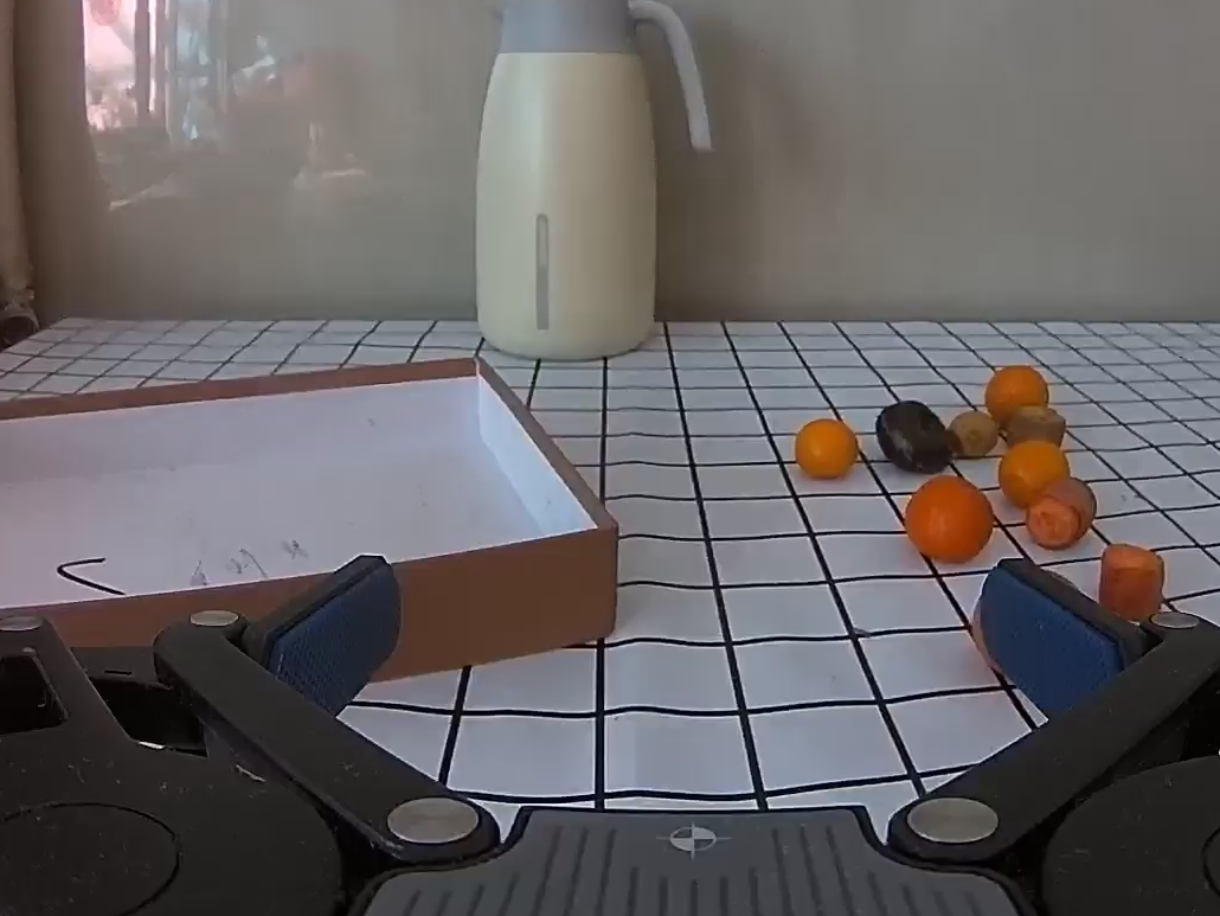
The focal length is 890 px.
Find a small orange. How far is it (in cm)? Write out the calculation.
Pixel: (946, 514)
Opposite edges: (919, 549), (979, 490)
Apparent span = √((979 - 919)² + (549 - 490)²) = 84 px
Actual span ≈ 3.7 cm
Distance from the camera = focal length × actual span / apparent span = 890 × 3.7 / 84 = 39.2 cm
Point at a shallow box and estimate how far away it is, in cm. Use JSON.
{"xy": [117, 514], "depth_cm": 36.1}
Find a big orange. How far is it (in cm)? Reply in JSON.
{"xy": [1020, 385], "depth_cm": 51.0}
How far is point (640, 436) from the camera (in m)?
0.505
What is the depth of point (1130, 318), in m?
0.802
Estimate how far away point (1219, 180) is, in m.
0.773
